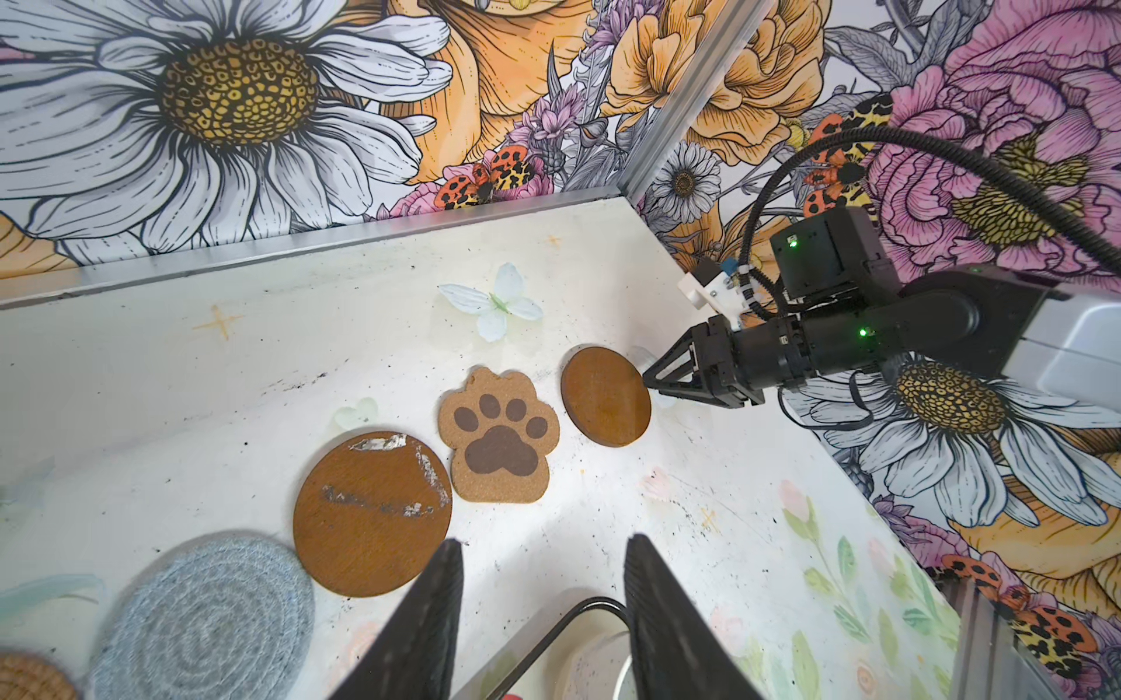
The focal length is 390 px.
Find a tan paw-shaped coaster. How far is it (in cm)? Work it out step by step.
Position in the image: (500, 429)
Opposite edges: (497, 502), (500, 376)
Size in pixels = √((500 - 497)² + (502 - 376)²) = 126 px
Physical size ≈ 11.2 cm
Depth = focal length × physical size / size in pixels = 390 × 11.2 / 126 = 34.7 cm
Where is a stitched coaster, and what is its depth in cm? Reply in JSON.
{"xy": [212, 628], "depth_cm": 23.6}
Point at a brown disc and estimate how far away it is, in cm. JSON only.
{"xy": [371, 518], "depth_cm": 29.1}
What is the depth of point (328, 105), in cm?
34.0
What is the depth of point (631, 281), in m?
0.574
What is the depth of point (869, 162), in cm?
48.8
